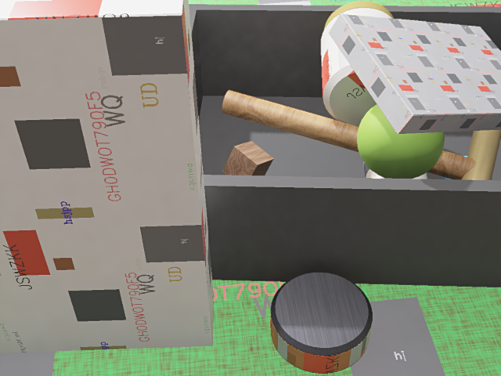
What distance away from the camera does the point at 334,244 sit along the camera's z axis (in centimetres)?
59.8

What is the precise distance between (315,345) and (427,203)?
14.6cm

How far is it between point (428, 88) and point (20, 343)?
0.40 metres

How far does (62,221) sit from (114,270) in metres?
0.06

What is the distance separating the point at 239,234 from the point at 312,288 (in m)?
0.08

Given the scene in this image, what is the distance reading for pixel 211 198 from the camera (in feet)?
1.86

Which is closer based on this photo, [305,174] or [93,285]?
[93,285]

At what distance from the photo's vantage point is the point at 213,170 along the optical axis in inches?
29.42

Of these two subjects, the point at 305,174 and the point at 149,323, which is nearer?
the point at 149,323

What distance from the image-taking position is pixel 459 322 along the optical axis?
1.972ft

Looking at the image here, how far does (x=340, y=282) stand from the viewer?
1.939ft

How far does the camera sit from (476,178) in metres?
0.64

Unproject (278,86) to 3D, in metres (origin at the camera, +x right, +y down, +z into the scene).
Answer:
(0.034, -0.123, 0.834)

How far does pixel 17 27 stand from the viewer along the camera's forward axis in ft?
1.23

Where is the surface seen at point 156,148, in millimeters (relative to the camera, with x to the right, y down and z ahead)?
(-59, -25, 436)

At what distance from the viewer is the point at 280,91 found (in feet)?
2.75

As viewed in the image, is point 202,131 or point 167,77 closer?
point 167,77
